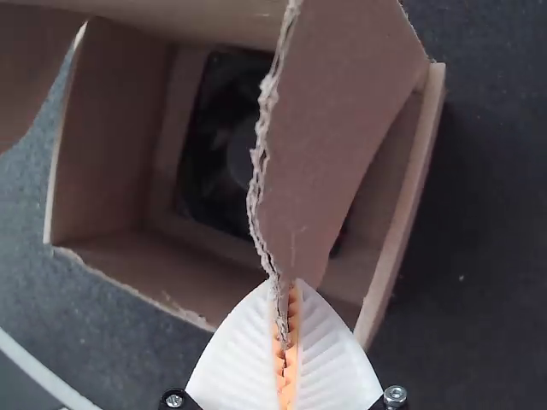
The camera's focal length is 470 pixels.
Query: What is the depth value of the spot at (217, 310) (m)? Round it. Answer in JSON.
Result: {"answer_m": 0.21}
Query: Do you have the box in sight? Answer in JSON.
Result: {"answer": true}
Query: Depth to the fan, please. Answer in m. Round it. Answer in JSON.
Result: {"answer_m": 0.27}
